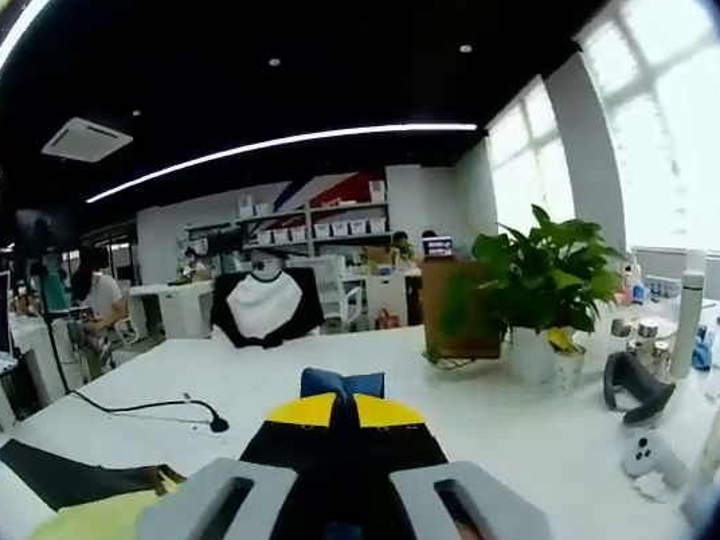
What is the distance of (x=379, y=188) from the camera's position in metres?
5.001

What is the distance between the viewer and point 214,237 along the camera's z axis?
11.888ft

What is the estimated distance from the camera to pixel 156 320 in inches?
127.91

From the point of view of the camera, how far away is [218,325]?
1.032 meters

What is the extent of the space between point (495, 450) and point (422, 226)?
15.971ft

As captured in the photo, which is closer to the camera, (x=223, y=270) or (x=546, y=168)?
(x=546, y=168)

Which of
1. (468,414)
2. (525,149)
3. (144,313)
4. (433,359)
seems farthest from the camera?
(144,313)

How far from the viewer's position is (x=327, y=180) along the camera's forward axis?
5131mm

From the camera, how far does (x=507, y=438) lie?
34.9 centimetres

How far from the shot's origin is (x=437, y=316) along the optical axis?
28.72 inches

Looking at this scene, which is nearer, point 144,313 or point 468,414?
point 468,414

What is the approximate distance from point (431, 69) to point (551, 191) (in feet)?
5.721

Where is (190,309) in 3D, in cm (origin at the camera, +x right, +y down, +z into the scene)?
(-212.9, 50.9, 308.9)

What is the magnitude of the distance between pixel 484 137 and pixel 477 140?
0.259 m

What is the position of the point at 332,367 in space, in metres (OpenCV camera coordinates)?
(-0.072, 0.262, 0.728)

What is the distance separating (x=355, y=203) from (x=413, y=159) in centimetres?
138.7

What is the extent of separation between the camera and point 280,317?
41.25 inches

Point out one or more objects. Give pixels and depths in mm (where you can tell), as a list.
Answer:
- brown box [453,308]: 584 mm
- potted plant [536,281]
- black-and-white shirt [263,305]: 1077 mm
- grey sleeve [67,472]
